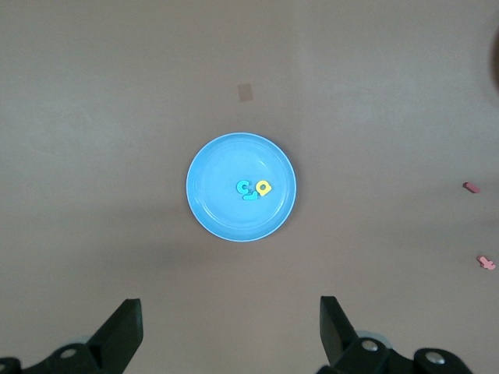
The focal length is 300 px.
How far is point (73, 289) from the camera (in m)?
0.604
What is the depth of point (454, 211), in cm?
55.5
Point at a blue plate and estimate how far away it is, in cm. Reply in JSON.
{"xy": [242, 179], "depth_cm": 55.6}
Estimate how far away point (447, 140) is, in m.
0.538
